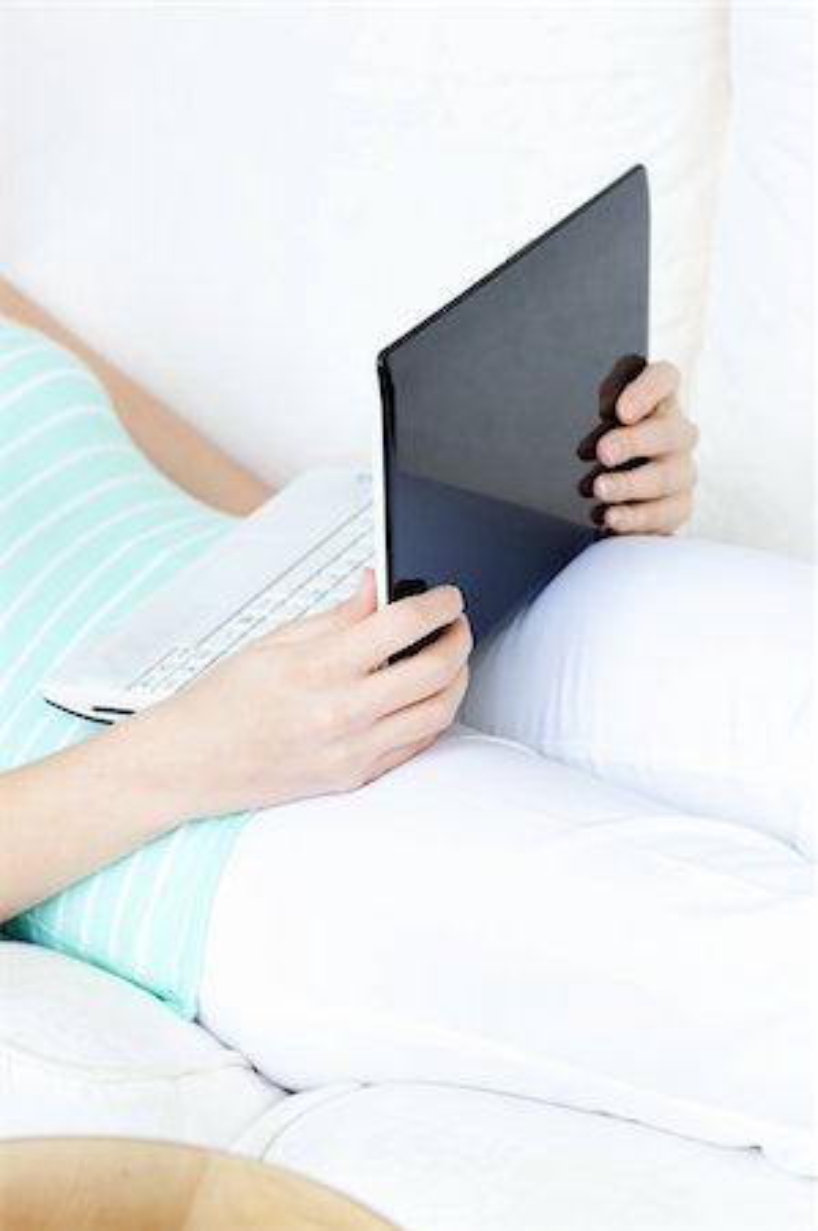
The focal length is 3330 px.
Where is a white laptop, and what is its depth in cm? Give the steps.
Position in the image: (428, 469)
Opposite edges: (99, 720), (647, 283)
Span in pixels = sqrt((647 - 99)^2 + (720 - 283)^2) = 701 px
True span ≈ 36.1 cm
Depth = focal length * true span / span in pixels = 3330 * 36.1 / 701 = 171.5 cm
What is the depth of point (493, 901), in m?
1.514
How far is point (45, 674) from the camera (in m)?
1.723
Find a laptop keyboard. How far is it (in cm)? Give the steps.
Position in the image: (272, 605)
Opposite edges: (143, 690), (370, 537)
Span in pixels = sqrt((370 - 143)^2 + (690 - 537)^2) = 274 px
True span ≈ 14.9 cm
Depth = focal length * true span / span in pixels = 3330 * 14.9 / 274 = 181.1 cm
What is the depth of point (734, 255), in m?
2.104
